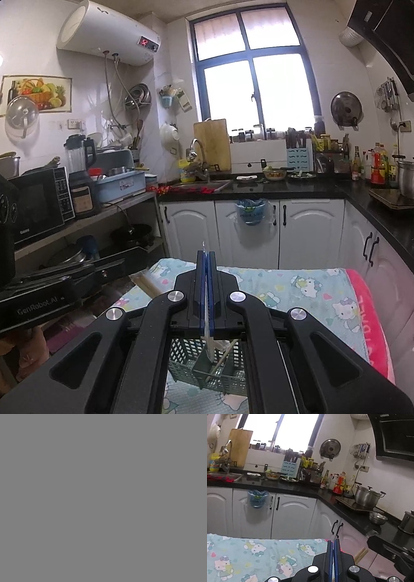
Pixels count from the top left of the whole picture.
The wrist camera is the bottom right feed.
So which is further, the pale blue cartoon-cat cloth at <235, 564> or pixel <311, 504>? Pixel <311, 504> is the more distant one.
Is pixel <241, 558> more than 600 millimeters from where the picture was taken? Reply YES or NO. NO
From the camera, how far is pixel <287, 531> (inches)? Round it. Depth: 50 inches.
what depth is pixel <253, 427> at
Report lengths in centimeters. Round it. Estimated at 139 centimeters.
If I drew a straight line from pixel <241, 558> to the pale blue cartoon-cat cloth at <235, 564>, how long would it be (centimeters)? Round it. About 5 centimeters.
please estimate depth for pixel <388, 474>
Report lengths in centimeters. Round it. It's 113 centimeters away.
